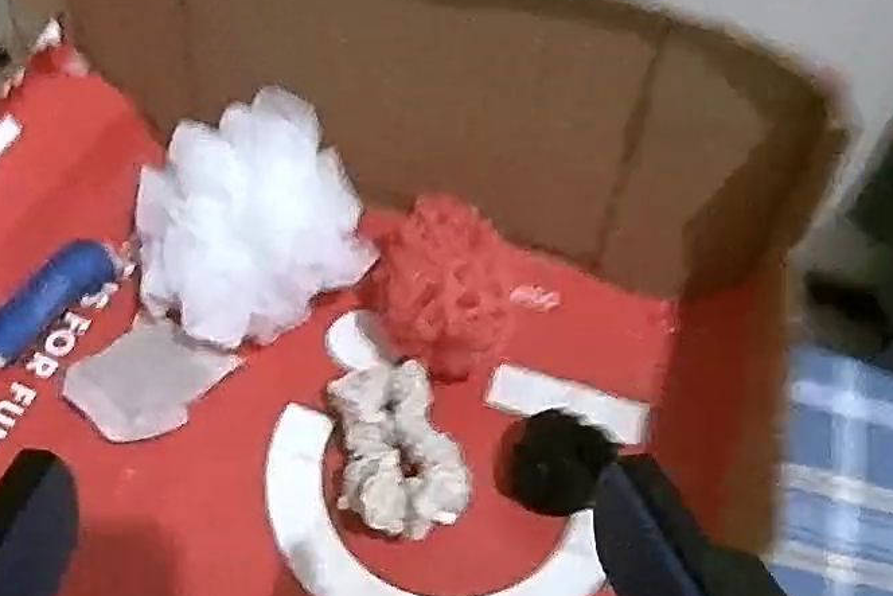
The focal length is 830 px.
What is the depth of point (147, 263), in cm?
33.2
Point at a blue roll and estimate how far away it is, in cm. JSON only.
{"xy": [43, 304], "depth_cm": 34.2}
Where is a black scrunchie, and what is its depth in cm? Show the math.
Position in the image: (553, 460)
Edge pixels: (528, 508), (579, 418)
Size in pixels = √((579 - 528)² + (508 - 418)²) = 103 px
Physical size ≈ 3.8 cm
Distance = focal length × physical size / size in pixels = 830 × 3.8 / 103 = 30.6 cm
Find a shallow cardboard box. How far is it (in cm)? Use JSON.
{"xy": [447, 35], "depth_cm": 32.8}
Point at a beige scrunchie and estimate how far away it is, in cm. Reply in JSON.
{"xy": [397, 454], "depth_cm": 29.4}
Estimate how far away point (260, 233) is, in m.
0.31
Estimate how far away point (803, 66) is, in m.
0.26
